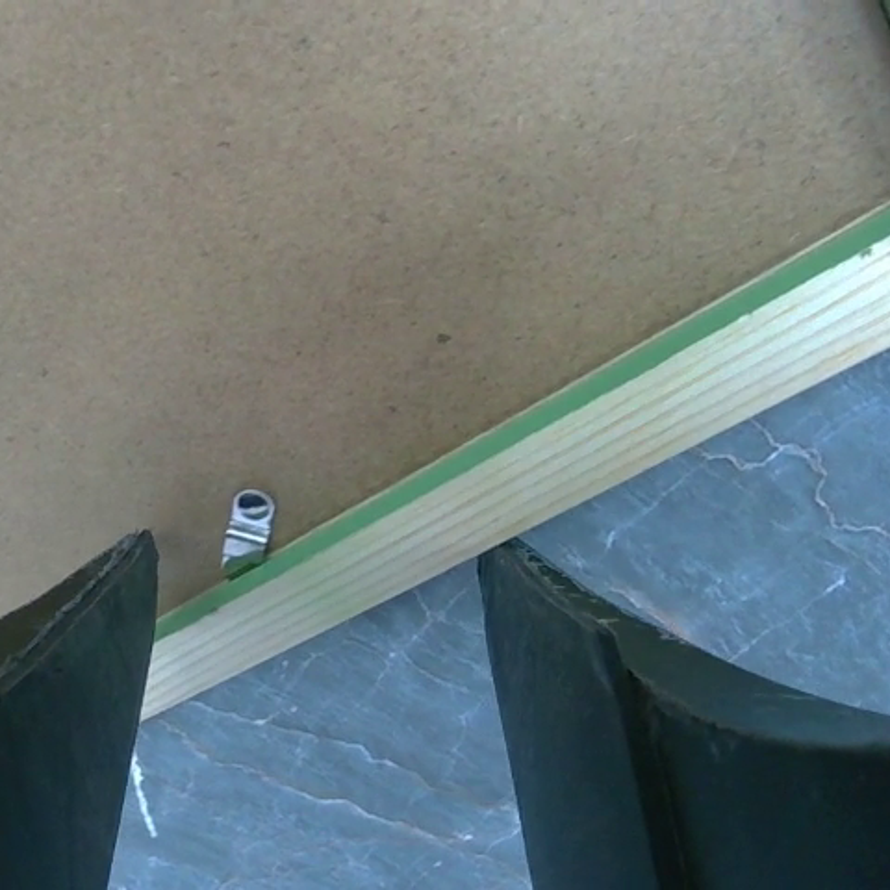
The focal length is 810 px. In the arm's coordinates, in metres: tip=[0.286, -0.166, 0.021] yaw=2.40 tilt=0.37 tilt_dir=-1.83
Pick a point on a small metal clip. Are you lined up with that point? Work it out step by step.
Small metal clip: pixel (245, 546)
Where the gripper would land: (328, 521)
Error right in the image ~ -0.017 m
Error up in the image ~ -0.009 m
Image right, in the arm's axes = (cos(yaw), sin(yaw)) = (cos(2.40), sin(2.40)) = (-0.737, 0.675)
Image up, in the arm's axes = (-sin(yaw), cos(yaw)) = (-0.675, -0.737)
Move = error right * image right + error up * image up = -0.017 * (-0.737, 0.675) + (-0.009) * (-0.675, -0.737) = (0.019, -0.005) m
Goal = tip + move = (0.286, -0.166) + (0.019, -0.005) = (0.305, -0.171) m
Length of the move = sqrt(0.019**2 + (-0.005)**2) = 0.01965 m
Lined up (within 0.02 m)? 0.01965 < 0.02, so yes
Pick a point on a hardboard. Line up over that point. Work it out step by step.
Hardboard: pixel (15, 269)
Where the gripper would land: (328, 521)
Error right in the image ~ -0.056 m
Error up in the image ~ 0.046 m
Image right, in the arm's axes = (cos(yaw), sin(yaw)) = (cos(2.40), sin(2.40)) = (-0.737, 0.675)
Image up, in the arm's axes = (-sin(yaw), cos(yaw)) = (-0.675, -0.737)
Move = error right * image right + error up * image up = -0.056 * (-0.737, 0.675) + 0.046 * (-0.675, -0.737) = (0.010, -0.072) m
Goal = tip + move = (0.286, -0.166) + (0.010, -0.072) = (0.296, -0.238) m
Length of the move = sqrt(0.010**2 + (-0.072)**2) = 0.073 m
Lined up before moving (within 0.02 m)? 0.073 >= 0.02, so no
